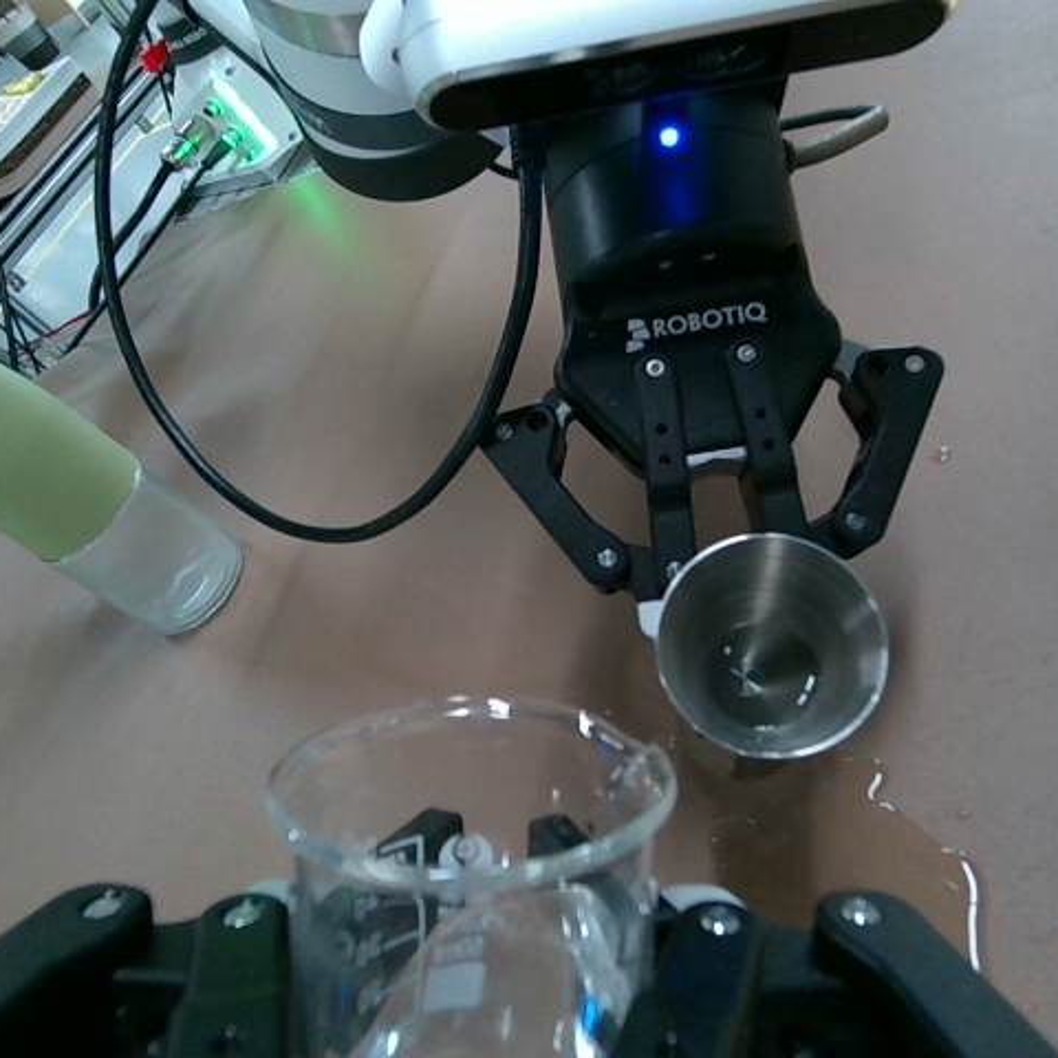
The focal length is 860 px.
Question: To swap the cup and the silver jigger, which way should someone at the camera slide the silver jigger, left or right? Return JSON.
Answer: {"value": "left"}

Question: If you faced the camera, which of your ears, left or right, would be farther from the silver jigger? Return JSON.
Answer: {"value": "right"}

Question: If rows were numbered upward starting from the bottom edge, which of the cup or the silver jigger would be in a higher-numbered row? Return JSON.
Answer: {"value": "the silver jigger"}

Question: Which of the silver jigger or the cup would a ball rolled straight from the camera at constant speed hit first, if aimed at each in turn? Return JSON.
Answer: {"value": "the cup"}

